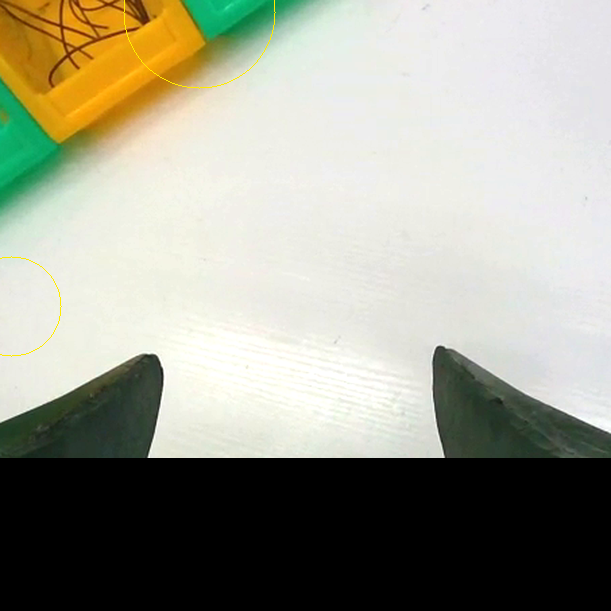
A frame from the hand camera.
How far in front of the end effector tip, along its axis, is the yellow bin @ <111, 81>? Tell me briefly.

Something like 24.2cm.

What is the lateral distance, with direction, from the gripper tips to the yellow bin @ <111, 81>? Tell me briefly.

Probably 12.4cm to the left.

